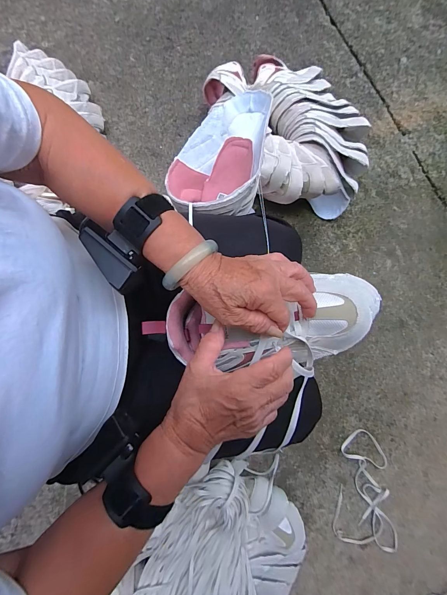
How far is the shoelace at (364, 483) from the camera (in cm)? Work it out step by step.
Edges: (364, 429), (364, 546)
True size ≈ 30.4 cm
Size in pixels = 546 - 429 = 117 px
Focal length ≈ 290 px
Depth = focal length · true size / size in pixels = 290 · 30.4 / 117 = 75.4 cm
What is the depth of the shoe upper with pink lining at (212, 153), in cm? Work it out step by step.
Edges: (238, 93), (238, 215)
True size ≈ 20.3 cm
Size in pixels = 215 - 93 = 122 px
Depth = focal length · true size / size in pixels = 290 · 20.3 / 122 = 48.3 cm
